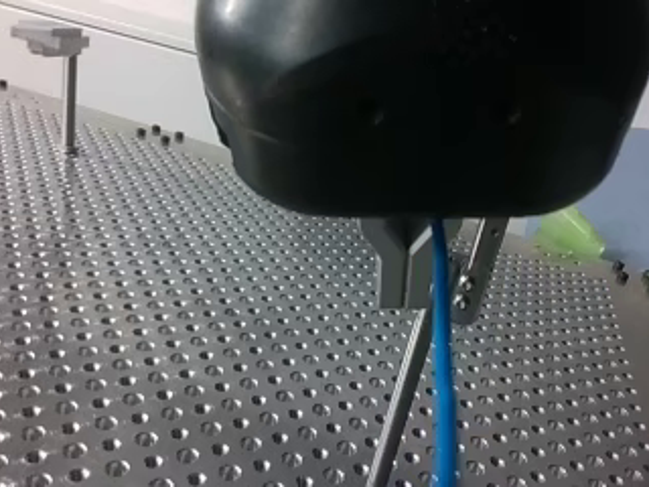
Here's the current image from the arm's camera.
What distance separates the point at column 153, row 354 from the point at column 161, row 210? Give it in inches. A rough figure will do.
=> 8 in or so.
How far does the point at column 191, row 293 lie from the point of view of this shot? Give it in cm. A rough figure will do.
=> 40 cm from the camera.
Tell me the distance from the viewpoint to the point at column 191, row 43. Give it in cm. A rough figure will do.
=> Maybe 120 cm.
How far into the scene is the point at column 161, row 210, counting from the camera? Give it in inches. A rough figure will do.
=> It's 20 in away.
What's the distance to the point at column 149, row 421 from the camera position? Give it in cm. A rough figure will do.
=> That's 28 cm.
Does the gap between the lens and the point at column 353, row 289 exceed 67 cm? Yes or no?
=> No
